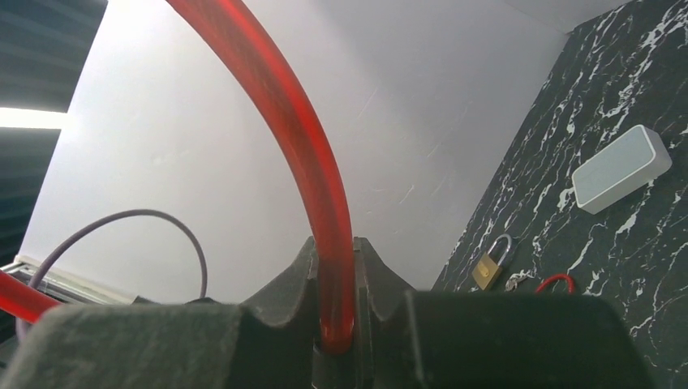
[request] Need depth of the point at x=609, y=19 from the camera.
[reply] About 61.7 centimetres
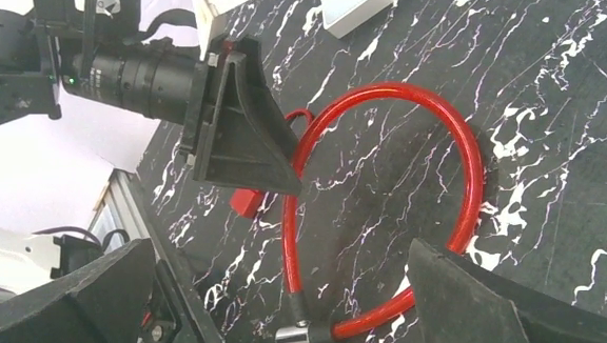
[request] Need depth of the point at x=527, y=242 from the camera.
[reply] About 30.5 centimetres
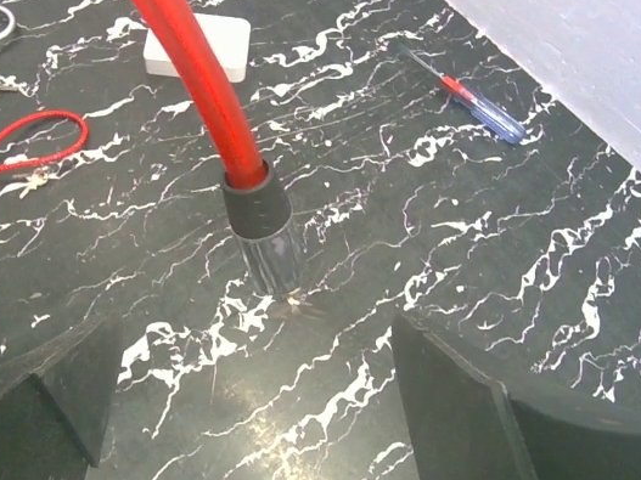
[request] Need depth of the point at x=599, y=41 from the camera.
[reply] About 56.0 centimetres
